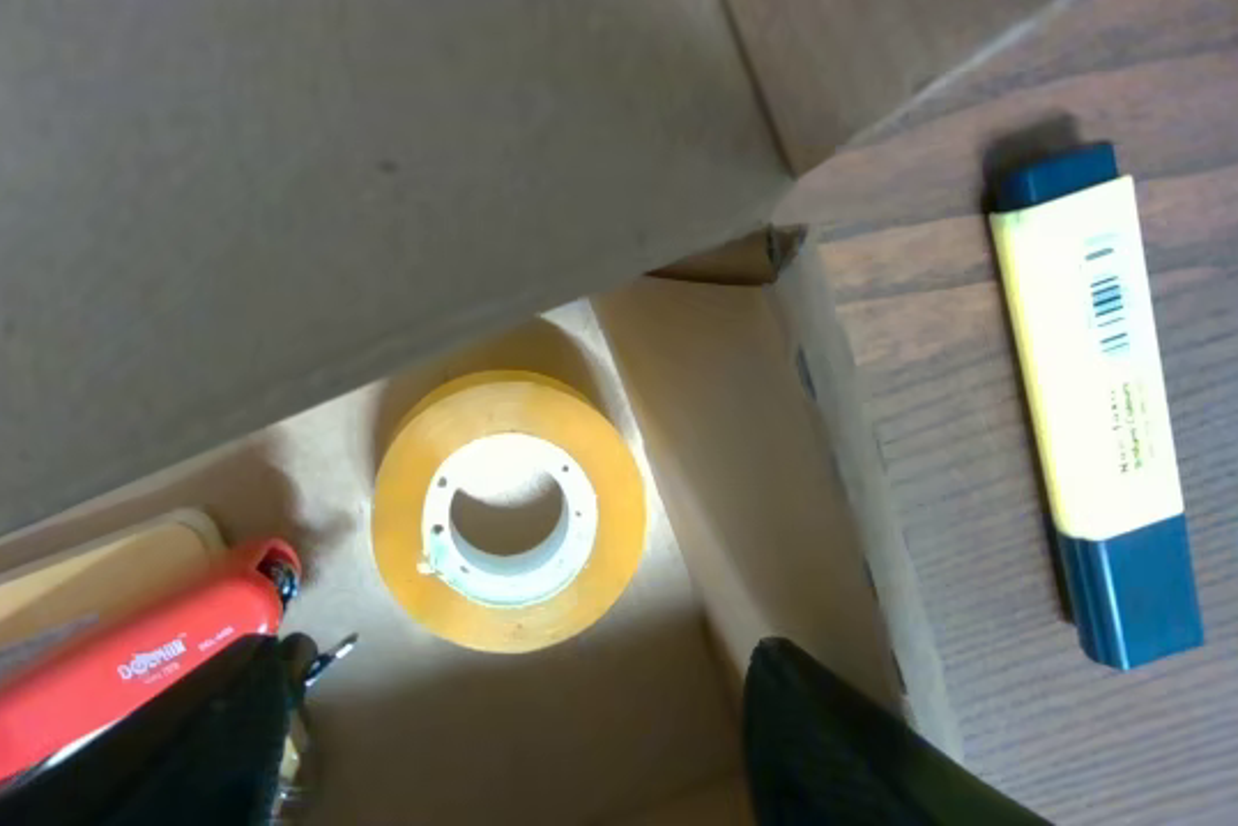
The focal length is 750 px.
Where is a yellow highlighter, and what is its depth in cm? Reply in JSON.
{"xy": [1064, 219], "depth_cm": 14.8}
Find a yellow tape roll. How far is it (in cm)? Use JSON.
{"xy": [495, 603], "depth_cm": 15.1}
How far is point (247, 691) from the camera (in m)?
0.085
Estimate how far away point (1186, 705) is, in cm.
19.0
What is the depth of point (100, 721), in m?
0.133
